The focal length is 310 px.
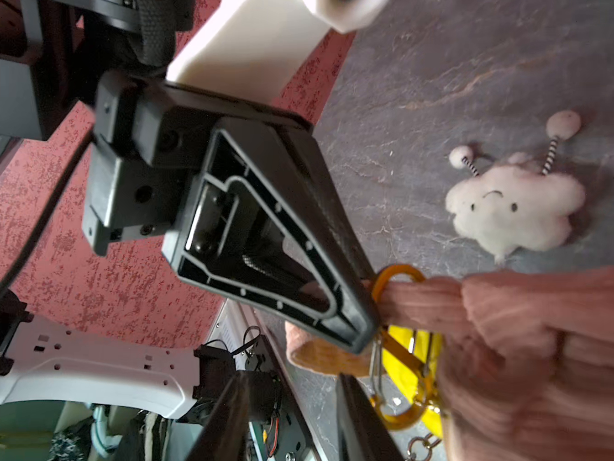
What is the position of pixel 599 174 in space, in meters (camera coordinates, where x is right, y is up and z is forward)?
(0.221, 0.040, 0.246)

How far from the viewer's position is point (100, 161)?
9.7 cm

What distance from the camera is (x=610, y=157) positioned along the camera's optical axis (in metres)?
0.244

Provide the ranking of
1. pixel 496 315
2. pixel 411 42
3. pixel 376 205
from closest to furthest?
pixel 496 315, pixel 376 205, pixel 411 42

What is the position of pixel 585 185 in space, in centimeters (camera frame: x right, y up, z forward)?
(21.5, 3.3, 25.2)

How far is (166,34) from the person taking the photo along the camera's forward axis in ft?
0.459

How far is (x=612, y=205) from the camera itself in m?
0.236

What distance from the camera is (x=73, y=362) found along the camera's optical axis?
0.296 meters

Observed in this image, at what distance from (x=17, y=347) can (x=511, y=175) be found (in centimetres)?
45.8

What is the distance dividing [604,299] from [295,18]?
11.5 cm

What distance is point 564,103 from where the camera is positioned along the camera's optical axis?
0.909 ft

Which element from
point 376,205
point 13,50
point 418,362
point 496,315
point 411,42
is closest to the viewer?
point 496,315

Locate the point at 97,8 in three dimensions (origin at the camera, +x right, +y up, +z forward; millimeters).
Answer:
(-96, 95, 131)

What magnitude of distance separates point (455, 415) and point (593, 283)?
0.046 meters

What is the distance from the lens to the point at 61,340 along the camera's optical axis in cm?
29.9

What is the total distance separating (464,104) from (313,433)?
41.5 centimetres

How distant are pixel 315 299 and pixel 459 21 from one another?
43.4cm

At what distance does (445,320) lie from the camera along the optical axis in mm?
92

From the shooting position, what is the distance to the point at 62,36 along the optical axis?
140 mm

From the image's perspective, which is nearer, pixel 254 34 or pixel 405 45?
pixel 254 34

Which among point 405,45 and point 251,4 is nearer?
point 251,4

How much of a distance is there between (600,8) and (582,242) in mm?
193

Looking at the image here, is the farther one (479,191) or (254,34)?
(479,191)
